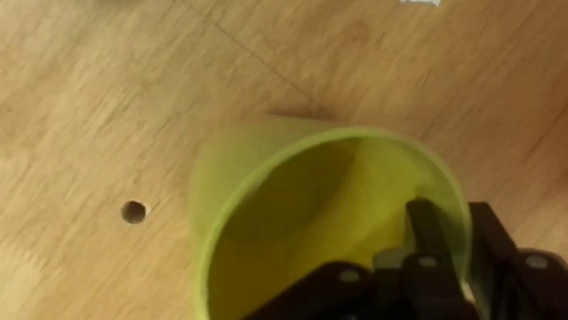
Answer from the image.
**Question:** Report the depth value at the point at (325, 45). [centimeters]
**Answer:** ~21 centimeters

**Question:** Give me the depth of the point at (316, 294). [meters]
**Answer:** ~0.11 meters

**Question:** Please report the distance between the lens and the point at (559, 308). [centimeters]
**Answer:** ~10 centimeters

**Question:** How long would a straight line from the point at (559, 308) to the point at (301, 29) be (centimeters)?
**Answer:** ~15 centimeters

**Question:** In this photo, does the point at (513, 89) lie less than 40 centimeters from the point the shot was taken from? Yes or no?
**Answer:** Yes

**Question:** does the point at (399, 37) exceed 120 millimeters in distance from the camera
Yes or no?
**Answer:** Yes

